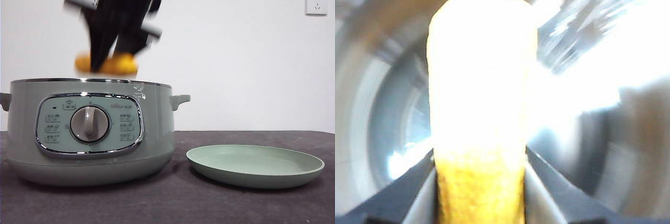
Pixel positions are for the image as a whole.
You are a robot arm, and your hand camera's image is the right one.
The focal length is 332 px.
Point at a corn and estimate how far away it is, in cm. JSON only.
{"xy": [481, 113], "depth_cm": 10.0}
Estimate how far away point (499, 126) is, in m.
0.102
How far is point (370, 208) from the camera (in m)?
0.084
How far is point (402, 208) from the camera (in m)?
0.086
